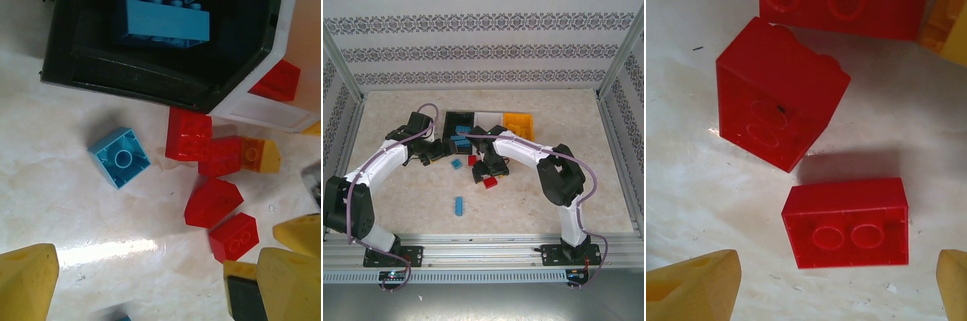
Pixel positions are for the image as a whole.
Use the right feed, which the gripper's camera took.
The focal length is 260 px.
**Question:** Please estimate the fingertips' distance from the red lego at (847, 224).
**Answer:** 1.6 cm

